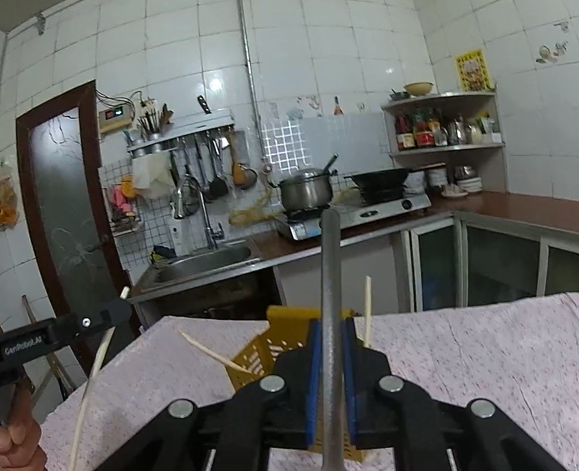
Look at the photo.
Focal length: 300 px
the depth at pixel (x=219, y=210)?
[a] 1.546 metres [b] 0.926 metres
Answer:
[a]
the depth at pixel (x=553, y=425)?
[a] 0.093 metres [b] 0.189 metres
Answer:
[b]
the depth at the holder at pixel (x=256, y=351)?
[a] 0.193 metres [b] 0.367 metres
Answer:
[b]
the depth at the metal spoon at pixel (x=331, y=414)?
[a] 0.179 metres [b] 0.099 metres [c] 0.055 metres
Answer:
[b]
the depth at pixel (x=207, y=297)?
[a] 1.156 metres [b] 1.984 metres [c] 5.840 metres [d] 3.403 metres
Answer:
[a]
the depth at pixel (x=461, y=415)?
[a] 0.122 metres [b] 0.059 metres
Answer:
[b]
